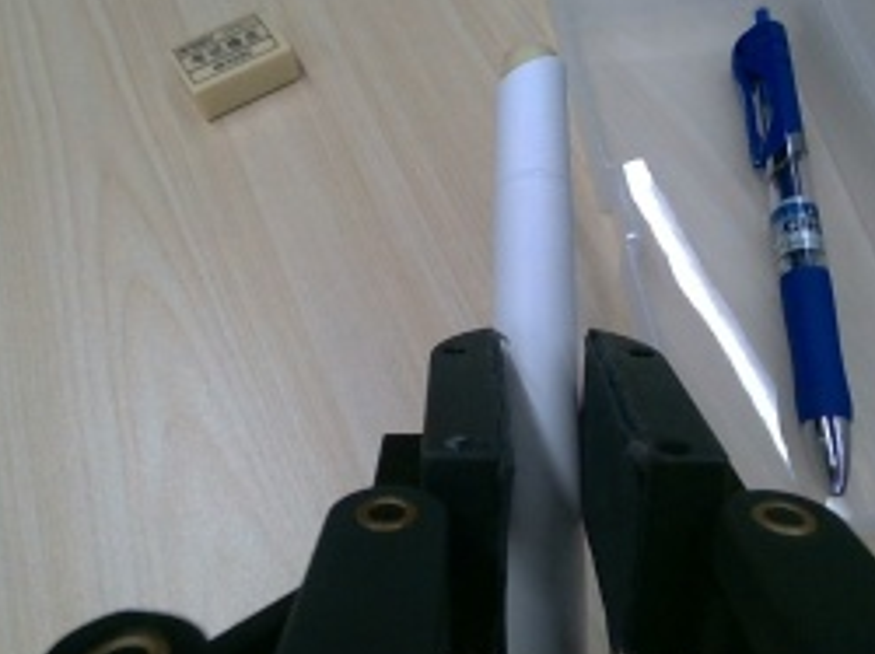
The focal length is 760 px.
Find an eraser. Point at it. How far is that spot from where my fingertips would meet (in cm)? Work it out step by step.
Where the fingertips would meet: pixel (524, 379), depth: about 11.2 cm
Eraser: pixel (236, 64), depth: about 22.3 cm
Ahead = object depth - fingertip depth = 22.3 - 11.2 = 11.1 cm
Right of the fingertips: about -7.6 cm
Down from the fingertips: about -8.6 cm
Distance = sqrt(ahead^2 + right^2 + down^2) = sqrt(11.1^2 + (-7.6)^2 + (-8.6)^2) = 16.0 cm
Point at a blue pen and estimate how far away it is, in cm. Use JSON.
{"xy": [761, 47], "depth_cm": 21.9}
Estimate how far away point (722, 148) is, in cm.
21.6
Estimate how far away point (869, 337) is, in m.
0.187
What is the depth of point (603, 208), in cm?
20.9
